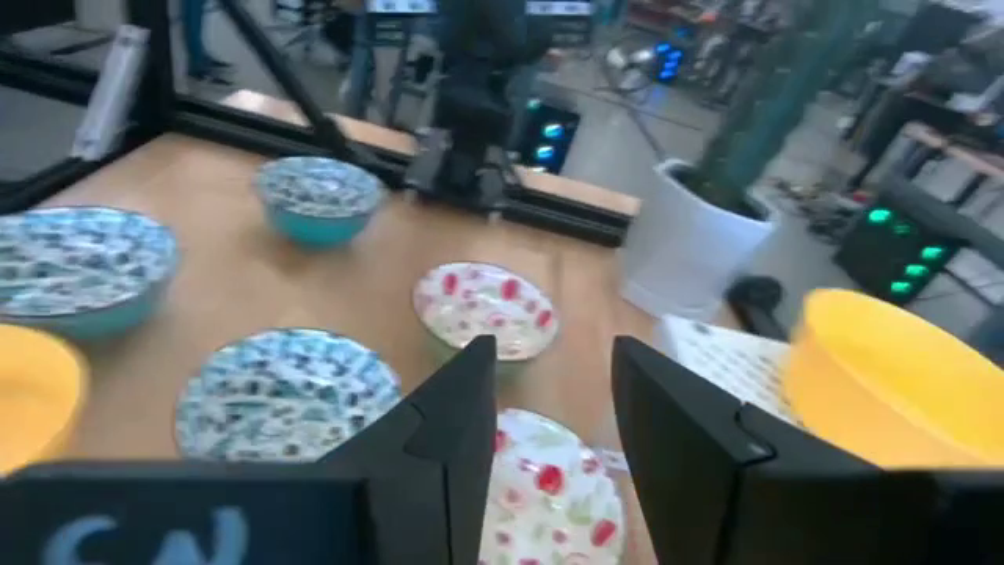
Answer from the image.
Prompt: Give your best guess for how wide the mini bowl seen at (319, 193) is. Answer in metres.
Response: I'd say 0.115 m.

Prompt: Who is nearer to the camera, the mini bowl seen at (319, 193) or the cream floral bowl seen at (556, 510)?
Response: The closer one is the cream floral bowl.

